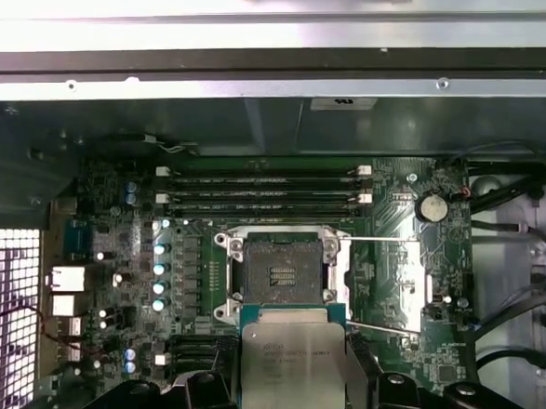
Judge whether the spot at pixel [44, 324] lies more than 59 centimeters away from the camera. Yes or no?
=> No.
Judge whether the small flat square cpu seen at [291, 363] lies more than 30 centimeters away from the camera. Yes or no?
=> No.
Judge whether the spot at pixel [366, 198] lies more than 21 centimeters away from the camera. Yes or no?
=> Yes.
Judge whether the spot at pixel [386, 342] lies more than 10 centimeters away from the camera. Yes or no?
=> Yes.
Judge whether the spot at pixel [153, 285] lies more than 64 centimeters away from the camera. Yes or no?
=> No.
Judge whether the green circuit board seen at [114, 212] lies more than 20 centimeters away from the camera. Yes or no?
=> Yes.
what is distance of the spot at pixel [448, 230] to the camera
=> 28.0 centimeters.
How far off is the spot at pixel [313, 23] from whoever took this picture?
=> 31.0 centimeters.
